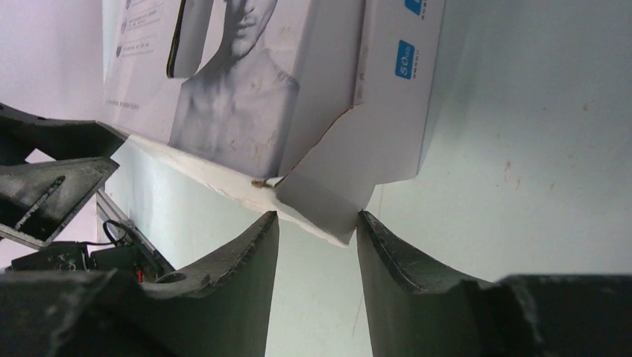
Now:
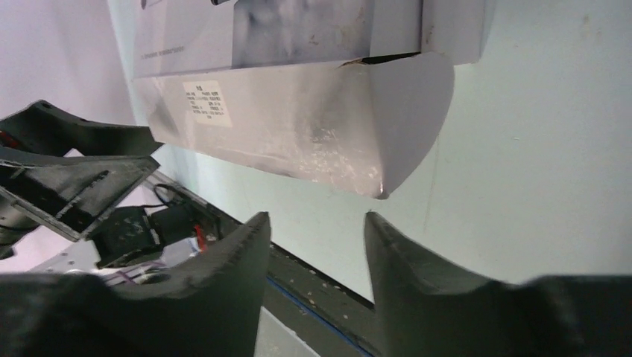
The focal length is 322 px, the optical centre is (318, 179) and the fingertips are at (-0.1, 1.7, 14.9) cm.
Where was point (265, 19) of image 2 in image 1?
[201, 108]
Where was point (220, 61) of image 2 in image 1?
[162, 132]
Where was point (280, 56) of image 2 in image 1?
[206, 148]
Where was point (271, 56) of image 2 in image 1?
[199, 146]
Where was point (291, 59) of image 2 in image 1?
[213, 156]
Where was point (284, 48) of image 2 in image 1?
[210, 142]
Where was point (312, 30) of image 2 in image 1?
[234, 134]
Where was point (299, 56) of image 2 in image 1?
[219, 156]
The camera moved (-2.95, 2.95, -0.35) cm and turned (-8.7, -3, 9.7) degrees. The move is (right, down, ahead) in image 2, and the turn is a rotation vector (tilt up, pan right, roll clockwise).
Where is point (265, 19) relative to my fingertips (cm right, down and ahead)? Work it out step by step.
Match in image 1: (201, 108)
Lens distortion: small
With the camera's turn undone = (201, 108) rotated by (8.7, 3, -9.7) degrees = (201, 77)
Disparity in x = 201 - 265 = -64 px
Pixels from centre = 201 - 318 = -117 px
Depth = (focal length * move right - pixels from centre * move ahead) / disparity = (322 * (-2.95) - (-117) * (-0.35)) / (-64) = (-949.9 - 40.95) / (-64) = -990.85 / (-64) = 15.5 cm
Right of the camera = (x - centre x) * depth / focal length = (265 - 318) * 15.5 / 322 = -2.6 cm
Down from the camera = (y - centre y) * depth / focal length = (19 - 179) * 15.5 / 322 = -7.7 cm
From the fingertips = (right, down, depth) - fingertips = (-2.6, -7.7, 15.5) - (-0.1, 1.7, 14.9) = (-2.5, -9.4, 0.6) cm
Would the fingertips close on that exact spot? no
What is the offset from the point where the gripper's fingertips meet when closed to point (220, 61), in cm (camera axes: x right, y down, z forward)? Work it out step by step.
Match in image 1: (162, 132)
Lens distortion: small
With the camera's turn undone = (162, 132) rotated by (8.7, 3, -9.7) degrees = (169, 109)
Disparity in x = 169 - 220 = -51 px
Pixels from centre = 169 - 318 = -149 px
Depth = (focal length * move right - pixels from centre * move ahead) / disparity = (322 * (-2.95) - (-149) * (-0.35)) / (-51) = (-949.9 - 52.15) / (-51) = -1002.05 / (-51) = 19.6 cm
Right of the camera = (x - centre x) * depth / focal length = (220 - 318) * 19.6 / 322 = -6.0 cm
Down from the camera = (y - centre y) * depth / focal length = (61 - 179) * 19.6 / 322 = -7.2 cm
From the fingertips = (right, down, depth) - fingertips = (-6.0, -7.2, 19.6) - (-0.1, 1.7, 14.9) = (-5.9, -8.9, 4.7) cm
Would the fingertips close on that exact spot? no
